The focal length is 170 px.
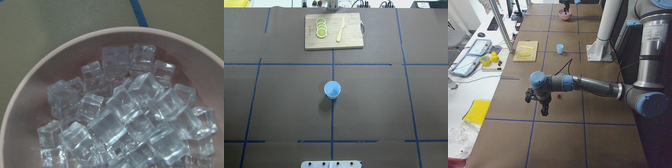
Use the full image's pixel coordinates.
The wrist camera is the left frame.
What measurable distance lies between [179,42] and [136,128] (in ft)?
0.28

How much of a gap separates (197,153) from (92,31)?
0.18m

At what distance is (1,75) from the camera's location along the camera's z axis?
22.7 cm

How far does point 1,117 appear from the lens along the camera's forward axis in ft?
0.76

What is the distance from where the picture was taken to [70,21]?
8.50 inches

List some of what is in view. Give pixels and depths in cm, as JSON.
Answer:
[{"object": "ice", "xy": [119, 117], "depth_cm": 15.3}]

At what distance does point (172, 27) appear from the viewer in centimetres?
21.0

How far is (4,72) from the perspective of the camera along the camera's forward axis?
8.90 inches

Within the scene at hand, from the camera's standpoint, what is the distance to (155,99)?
15.7 centimetres

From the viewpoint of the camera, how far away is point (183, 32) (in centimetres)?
21.0

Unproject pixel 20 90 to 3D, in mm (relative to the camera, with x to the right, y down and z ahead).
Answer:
(-69, 5, 125)

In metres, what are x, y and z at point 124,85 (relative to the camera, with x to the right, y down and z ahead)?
(0.012, 0.002, 0.166)

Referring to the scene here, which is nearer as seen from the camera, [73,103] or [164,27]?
[73,103]

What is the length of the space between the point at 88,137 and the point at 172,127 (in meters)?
0.08

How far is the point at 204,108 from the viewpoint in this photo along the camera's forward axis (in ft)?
0.55

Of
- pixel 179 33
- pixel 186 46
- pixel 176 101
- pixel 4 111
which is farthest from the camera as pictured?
pixel 4 111

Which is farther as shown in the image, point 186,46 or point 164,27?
point 164,27

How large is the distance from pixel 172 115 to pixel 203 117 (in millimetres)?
34
